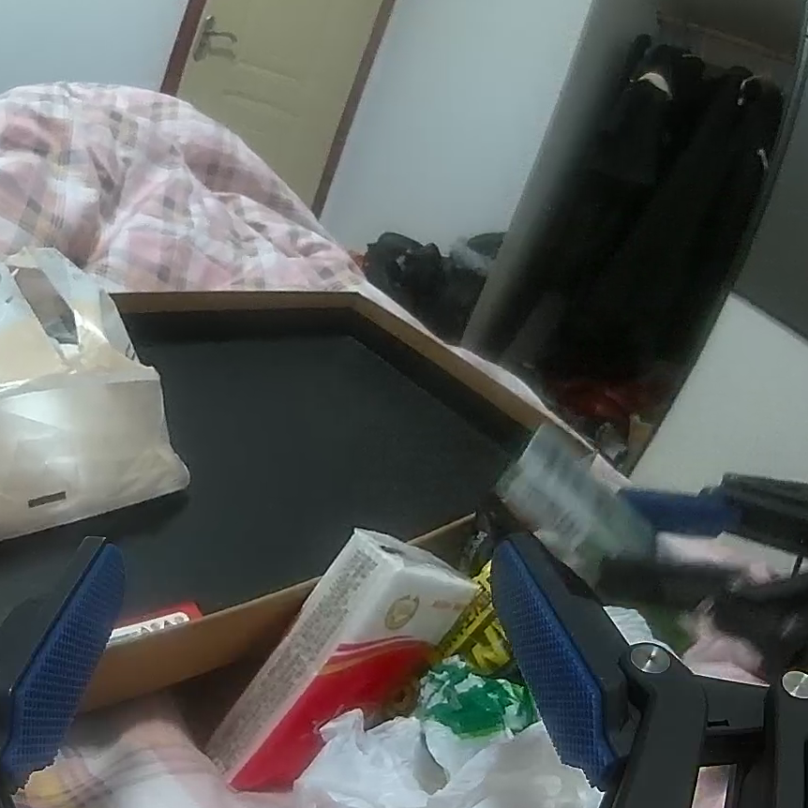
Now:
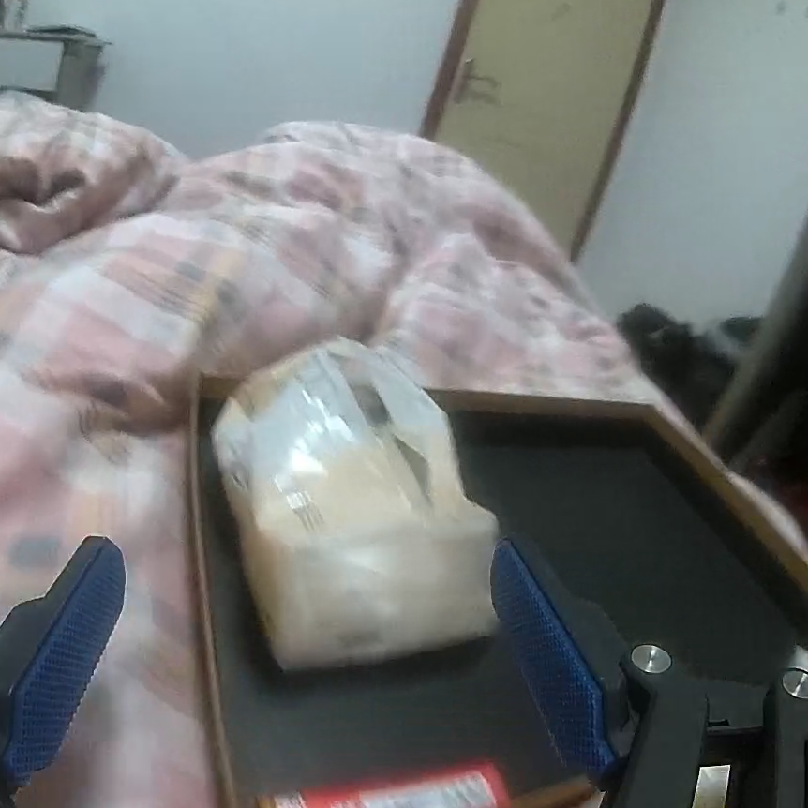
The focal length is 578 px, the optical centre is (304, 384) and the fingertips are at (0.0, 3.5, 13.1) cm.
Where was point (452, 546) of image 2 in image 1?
[112, 393]
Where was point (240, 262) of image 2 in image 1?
out of view
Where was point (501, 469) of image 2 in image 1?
[203, 359]
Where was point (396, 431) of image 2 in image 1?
[63, 310]
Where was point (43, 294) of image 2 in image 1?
out of view
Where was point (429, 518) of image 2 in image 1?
[81, 368]
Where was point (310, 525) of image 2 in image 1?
out of view
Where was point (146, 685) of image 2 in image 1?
out of view
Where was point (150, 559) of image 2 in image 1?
out of view
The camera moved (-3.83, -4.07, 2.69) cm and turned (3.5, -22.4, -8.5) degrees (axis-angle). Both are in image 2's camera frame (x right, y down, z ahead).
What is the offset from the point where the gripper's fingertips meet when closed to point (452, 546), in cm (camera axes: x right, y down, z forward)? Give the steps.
In image 1: (112, 393)
Lens distortion: small
With the camera's turn undone = (112, 393) rotated by (-3.5, 22.4, 8.5) degrees = (342, 417)
Parallax in y = 417 - 546 = -129 px
Pixels from centre = 417 - 384 = 33 px
Depth = (focal length * move down - pixels from centre * move ahead) / parallax = (578 * (-4.07) - 33 * 2.69) / (-129) = (-2352.46 - 88.77) / (-129) = -2441.23 / (-129) = 18.9 cm
Right of the camera ~ 5.1 cm
Down from the camera ~ 5.6 cm
Offset = (right, down, depth) - fingertips = (5.1, 5.6, 18.9) - (0.0, 3.5, 13.1) = (5.1, 2.1, 5.8) cm
Between the fingers? no
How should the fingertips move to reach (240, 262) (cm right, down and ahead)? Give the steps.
In image 1: out of view, so can't triangulate
Depth by eye ~ 32.9 cm
Right of the camera ~ -3.7 cm
Down from the camera ~ -7.1 cm
Offset = (right, down, depth) - fingertips = (-3.7, -7.1, 32.9) - (0.0, 3.5, 13.1) = (-3.7, -10.6, 19.8) cm
Between the fingers? no
